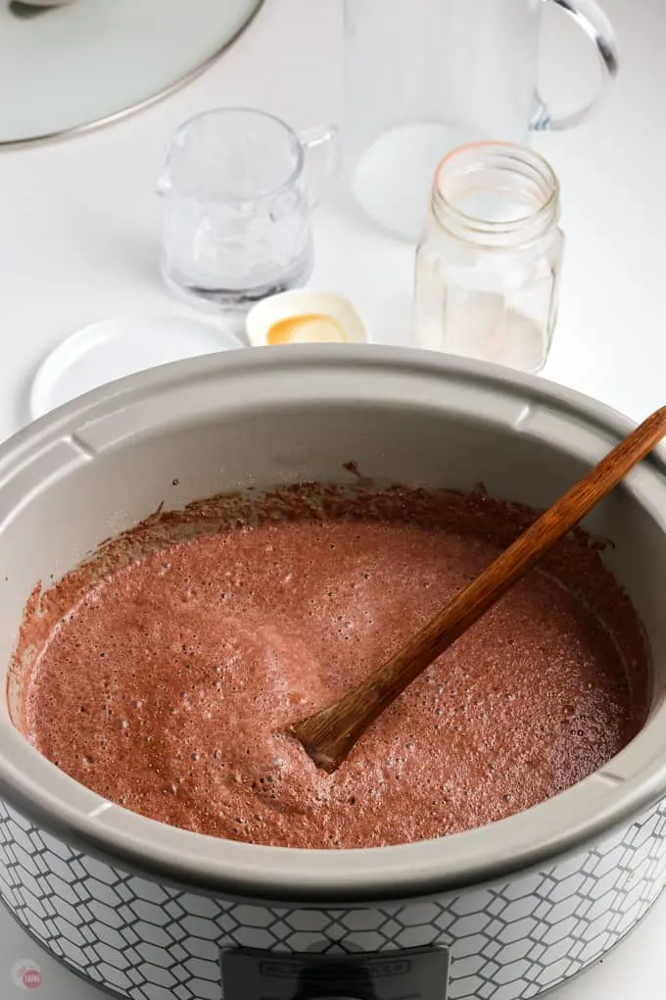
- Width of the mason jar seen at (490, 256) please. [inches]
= 3.2
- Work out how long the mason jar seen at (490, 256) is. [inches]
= 4.8
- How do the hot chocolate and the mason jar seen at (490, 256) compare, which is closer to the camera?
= hot chocolate
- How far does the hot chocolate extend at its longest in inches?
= 11.5
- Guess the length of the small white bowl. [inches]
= 2.6
